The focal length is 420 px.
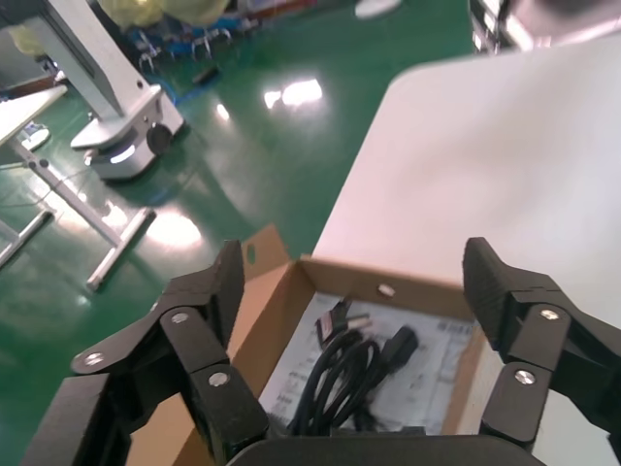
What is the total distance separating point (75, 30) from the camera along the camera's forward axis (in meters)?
2.178

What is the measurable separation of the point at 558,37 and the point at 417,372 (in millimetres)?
1019

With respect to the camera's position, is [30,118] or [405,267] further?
[30,118]

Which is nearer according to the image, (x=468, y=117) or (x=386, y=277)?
(x=386, y=277)

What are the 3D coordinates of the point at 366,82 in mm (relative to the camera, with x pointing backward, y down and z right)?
(-2437, -872, 324)

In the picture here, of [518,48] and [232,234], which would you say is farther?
[232,234]

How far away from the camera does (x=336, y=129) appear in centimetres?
221.0

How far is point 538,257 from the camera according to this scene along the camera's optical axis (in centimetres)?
36.8

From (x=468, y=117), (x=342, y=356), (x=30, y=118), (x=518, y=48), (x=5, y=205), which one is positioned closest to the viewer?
(x=342, y=356)

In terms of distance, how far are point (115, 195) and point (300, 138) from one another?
3.596 ft

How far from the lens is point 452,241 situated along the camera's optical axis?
1.362 ft

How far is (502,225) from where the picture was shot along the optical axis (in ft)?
1.330

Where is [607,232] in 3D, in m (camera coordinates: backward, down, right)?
(-0.360, 0.000, 0.263)

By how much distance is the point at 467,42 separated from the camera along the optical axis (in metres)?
2.422

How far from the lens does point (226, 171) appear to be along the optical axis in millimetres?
2254

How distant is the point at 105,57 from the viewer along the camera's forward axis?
233.2cm

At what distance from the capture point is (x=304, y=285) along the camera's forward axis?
41.9 cm

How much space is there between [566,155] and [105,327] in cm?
178.1

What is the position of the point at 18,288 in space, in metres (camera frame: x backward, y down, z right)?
(-2.131, 0.278, -1.446)

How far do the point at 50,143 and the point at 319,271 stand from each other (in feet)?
12.358

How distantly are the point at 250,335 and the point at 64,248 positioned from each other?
223.9cm

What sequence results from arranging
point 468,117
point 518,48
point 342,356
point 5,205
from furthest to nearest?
point 5,205 > point 518,48 > point 468,117 > point 342,356

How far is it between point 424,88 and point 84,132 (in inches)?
96.24
